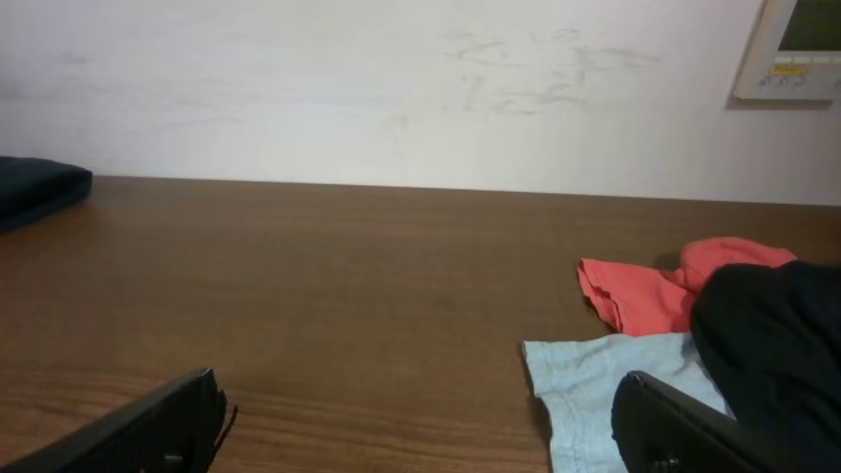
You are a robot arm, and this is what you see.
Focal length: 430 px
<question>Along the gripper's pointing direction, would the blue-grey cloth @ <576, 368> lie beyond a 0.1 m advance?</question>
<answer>yes</answer>
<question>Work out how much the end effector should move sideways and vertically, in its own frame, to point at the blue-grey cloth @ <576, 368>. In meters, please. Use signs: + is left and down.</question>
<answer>-0.119, 0.153</answer>
